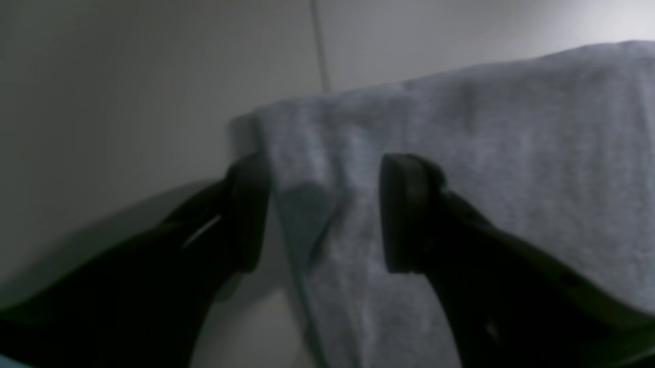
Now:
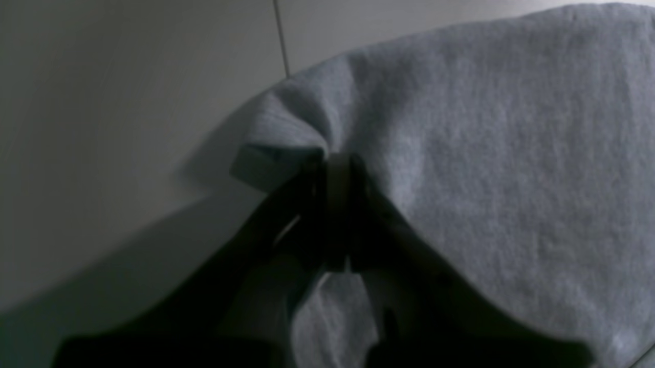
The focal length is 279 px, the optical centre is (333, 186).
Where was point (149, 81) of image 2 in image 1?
[218, 111]
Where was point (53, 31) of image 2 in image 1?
[147, 71]
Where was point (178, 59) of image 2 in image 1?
[242, 93]
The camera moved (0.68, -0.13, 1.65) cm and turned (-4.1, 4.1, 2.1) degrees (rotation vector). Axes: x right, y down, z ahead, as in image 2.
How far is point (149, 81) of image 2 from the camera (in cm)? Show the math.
Match in image 1: (218, 111)
Lens distortion: small
With the camera's turn undone = (218, 111) rotated by (4.1, -4.1, -2.1) degrees = (188, 91)
Disparity in x = 188 − 149 = 39 px
Pixels from centre = 188 − 333 = -145 px
Depth = (focal length × move right − pixels from centre × move ahead) ÷ disparity = (279 × 0.68 − (-145) × 1.65) ÷ 39 = (189.72 − (-239.25)) ÷ 39 = 428.97 ÷ 39 = 11.0 cm
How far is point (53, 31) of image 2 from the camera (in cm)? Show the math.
Match in image 1: (147, 71)
Lens distortion: too large to triangulate
Depth ≈ 9.9 cm
